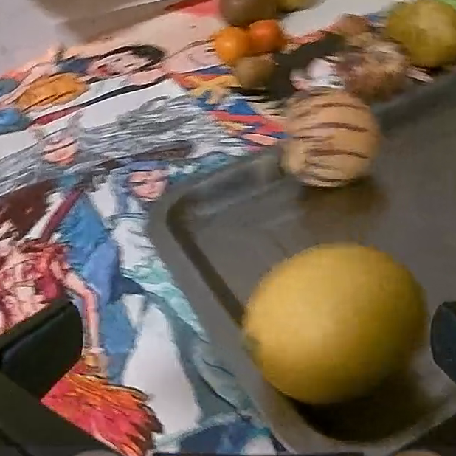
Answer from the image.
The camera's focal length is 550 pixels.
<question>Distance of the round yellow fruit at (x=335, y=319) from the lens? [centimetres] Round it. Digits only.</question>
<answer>16</answer>
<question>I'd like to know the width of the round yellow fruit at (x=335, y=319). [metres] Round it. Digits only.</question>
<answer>0.06</answer>
